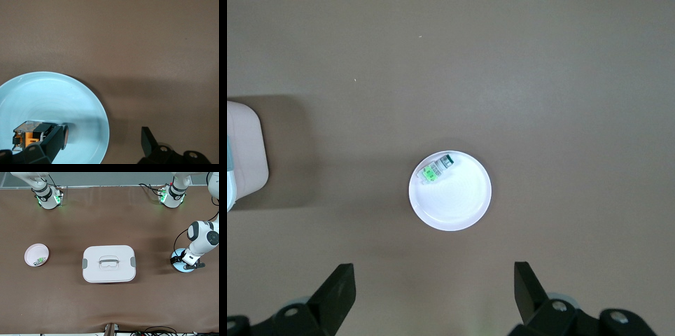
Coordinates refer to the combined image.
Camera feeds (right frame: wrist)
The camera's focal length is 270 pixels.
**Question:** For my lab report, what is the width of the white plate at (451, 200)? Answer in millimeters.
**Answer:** 185 mm

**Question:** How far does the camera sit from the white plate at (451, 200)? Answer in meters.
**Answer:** 0.624 m

